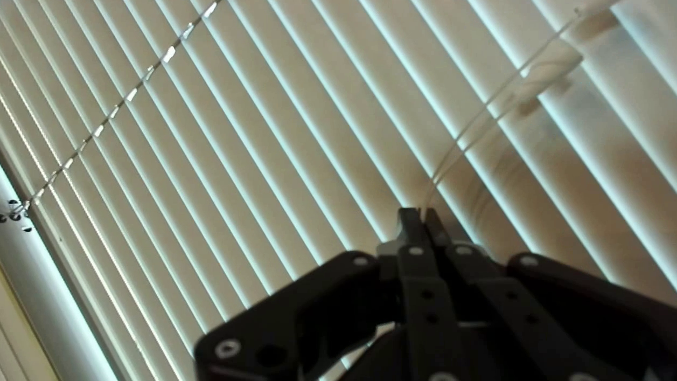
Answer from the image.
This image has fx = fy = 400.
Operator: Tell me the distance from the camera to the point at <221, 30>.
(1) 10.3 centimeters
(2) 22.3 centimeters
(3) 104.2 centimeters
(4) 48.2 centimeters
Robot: (2)
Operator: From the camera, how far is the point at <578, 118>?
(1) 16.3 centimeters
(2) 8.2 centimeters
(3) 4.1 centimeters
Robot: (1)
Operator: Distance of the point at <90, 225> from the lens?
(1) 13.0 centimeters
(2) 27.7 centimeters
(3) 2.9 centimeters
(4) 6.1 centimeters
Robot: (2)
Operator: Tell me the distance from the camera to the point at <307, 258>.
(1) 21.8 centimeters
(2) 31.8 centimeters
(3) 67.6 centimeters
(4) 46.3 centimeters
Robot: (1)
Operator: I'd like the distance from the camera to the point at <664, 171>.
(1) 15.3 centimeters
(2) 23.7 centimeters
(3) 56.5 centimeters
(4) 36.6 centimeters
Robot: (1)
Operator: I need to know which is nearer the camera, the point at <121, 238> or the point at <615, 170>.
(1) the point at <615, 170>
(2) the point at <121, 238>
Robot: (1)
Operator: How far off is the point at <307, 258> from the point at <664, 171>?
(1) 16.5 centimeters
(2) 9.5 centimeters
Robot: (1)
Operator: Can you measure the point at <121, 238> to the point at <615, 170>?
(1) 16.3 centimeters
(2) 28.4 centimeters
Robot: (2)
